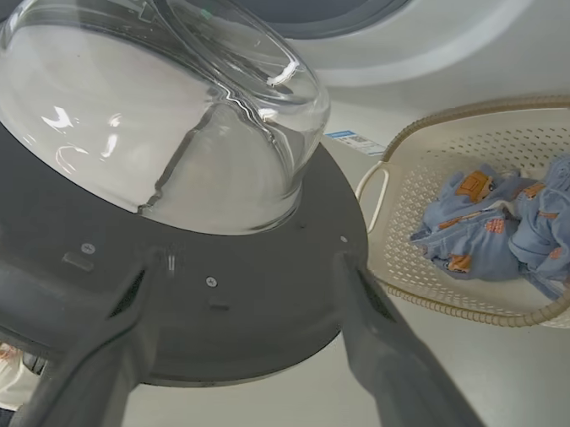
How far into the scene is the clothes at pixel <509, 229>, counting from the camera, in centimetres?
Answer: 47.4
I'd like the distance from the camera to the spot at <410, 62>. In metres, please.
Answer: 0.458
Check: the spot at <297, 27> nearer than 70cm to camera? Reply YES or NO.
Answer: YES.
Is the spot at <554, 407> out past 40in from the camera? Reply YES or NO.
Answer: NO.
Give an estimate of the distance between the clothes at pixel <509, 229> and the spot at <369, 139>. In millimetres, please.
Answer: 294
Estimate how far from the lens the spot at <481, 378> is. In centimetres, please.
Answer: 52.5
